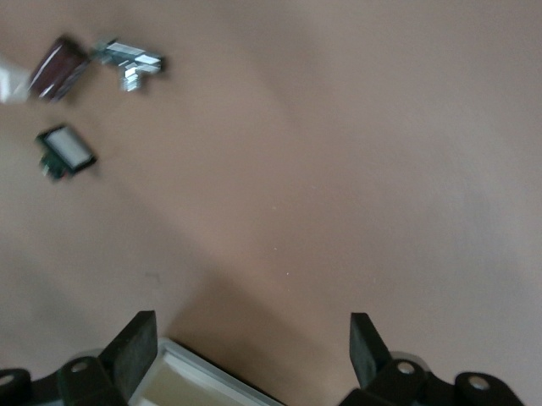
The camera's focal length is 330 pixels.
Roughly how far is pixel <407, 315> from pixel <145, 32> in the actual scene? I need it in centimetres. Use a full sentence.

The distance separating pixel <407, 315> and pixel <145, 32> is roughly 39.2 centimetres.

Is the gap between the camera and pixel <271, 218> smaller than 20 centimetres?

No

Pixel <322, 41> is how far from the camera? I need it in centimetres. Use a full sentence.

In this image, the depth of pixel <322, 41> is roughly 26.3 centimetres.

